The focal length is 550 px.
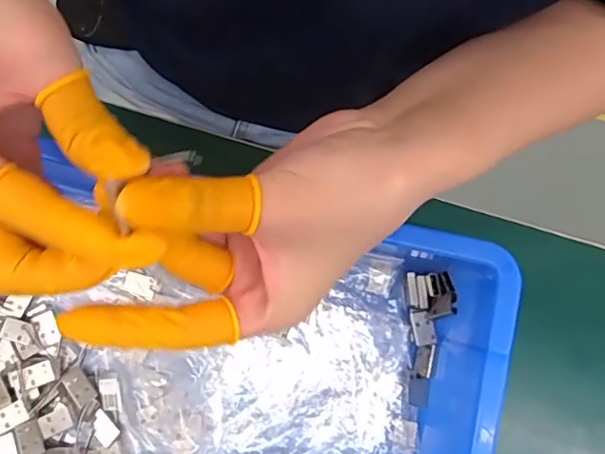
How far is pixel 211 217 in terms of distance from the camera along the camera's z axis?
178mm

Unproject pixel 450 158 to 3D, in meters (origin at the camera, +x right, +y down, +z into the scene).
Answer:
(0.053, -0.027, 0.219)

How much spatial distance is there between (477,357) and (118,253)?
18.6 cm

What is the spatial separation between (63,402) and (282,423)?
0.398 feet

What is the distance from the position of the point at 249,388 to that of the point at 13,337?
0.134 meters

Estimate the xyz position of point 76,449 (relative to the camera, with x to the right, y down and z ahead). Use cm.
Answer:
(-12.4, 12.1, 28.8)

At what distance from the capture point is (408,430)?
12.28 inches

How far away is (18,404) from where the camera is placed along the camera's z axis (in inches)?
10.97

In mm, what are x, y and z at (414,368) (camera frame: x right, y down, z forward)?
(58, 77, 324)

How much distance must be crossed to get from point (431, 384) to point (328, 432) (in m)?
0.062

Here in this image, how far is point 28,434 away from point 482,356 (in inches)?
9.21

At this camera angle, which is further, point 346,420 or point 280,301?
point 346,420

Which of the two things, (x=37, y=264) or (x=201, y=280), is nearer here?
(x=37, y=264)

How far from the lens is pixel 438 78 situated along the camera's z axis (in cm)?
25.6

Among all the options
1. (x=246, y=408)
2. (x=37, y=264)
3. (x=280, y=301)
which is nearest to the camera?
(x=37, y=264)

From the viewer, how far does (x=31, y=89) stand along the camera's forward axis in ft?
0.535

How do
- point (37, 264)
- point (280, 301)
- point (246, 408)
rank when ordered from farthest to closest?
point (246, 408)
point (280, 301)
point (37, 264)

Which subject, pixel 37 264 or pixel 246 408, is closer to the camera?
pixel 37 264

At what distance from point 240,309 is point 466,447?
0.137 metres

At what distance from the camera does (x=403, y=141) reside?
0.213 meters

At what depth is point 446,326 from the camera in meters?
0.323

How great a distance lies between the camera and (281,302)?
0.209 metres

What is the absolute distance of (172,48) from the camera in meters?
0.412
